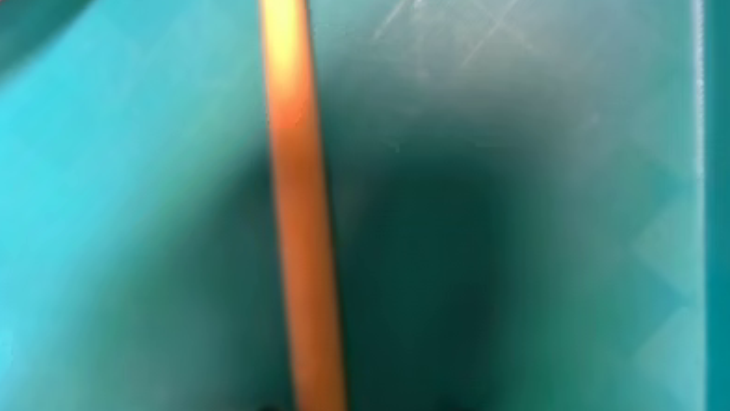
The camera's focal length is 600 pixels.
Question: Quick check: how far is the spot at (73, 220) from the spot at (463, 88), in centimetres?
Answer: approximately 6.7 cm

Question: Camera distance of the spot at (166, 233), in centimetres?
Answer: approximately 9.8 cm

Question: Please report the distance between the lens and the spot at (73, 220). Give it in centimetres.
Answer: approximately 10.0 cm

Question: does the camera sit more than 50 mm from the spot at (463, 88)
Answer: yes

